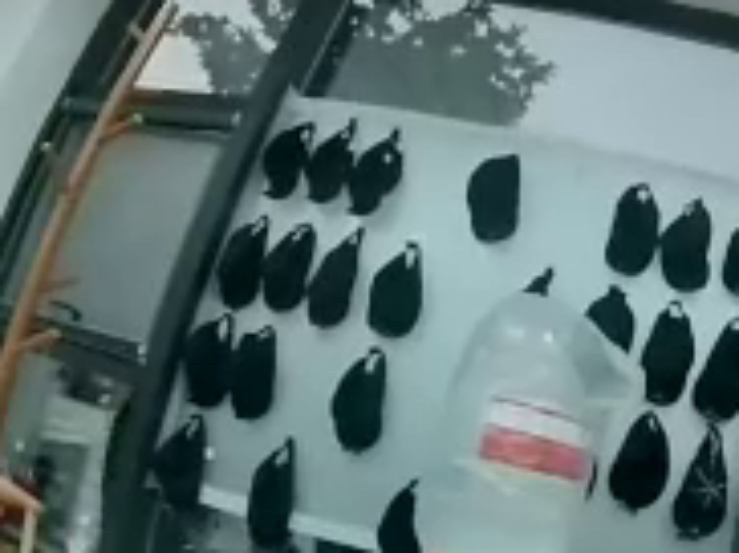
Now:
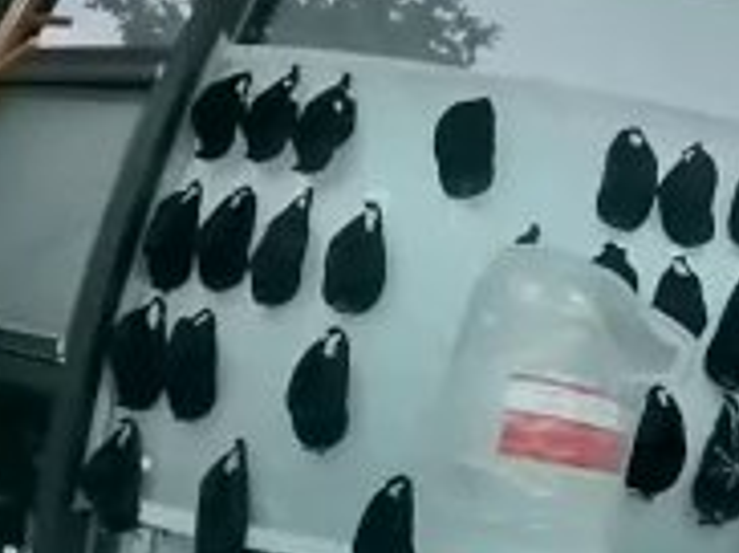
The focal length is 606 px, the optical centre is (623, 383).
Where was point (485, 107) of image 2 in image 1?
[513, 163]
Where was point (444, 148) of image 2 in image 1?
[476, 198]
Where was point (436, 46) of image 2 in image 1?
[475, 106]
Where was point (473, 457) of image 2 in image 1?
[462, 459]
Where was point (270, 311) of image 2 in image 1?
[322, 331]
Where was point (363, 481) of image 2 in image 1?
[390, 480]
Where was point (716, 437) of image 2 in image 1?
[698, 461]
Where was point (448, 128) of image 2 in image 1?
[480, 180]
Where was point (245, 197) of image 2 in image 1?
[305, 232]
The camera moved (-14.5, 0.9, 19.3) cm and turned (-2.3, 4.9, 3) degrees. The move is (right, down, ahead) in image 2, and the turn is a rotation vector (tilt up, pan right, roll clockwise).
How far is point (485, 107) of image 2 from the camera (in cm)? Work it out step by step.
In image 1: (513, 163)
Lens distortion: too large to triangulate
Depth ≈ 138.2 cm
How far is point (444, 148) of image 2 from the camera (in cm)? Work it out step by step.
In image 1: (476, 198)
Lens distortion: too large to triangulate
Depth ≈ 135.8 cm
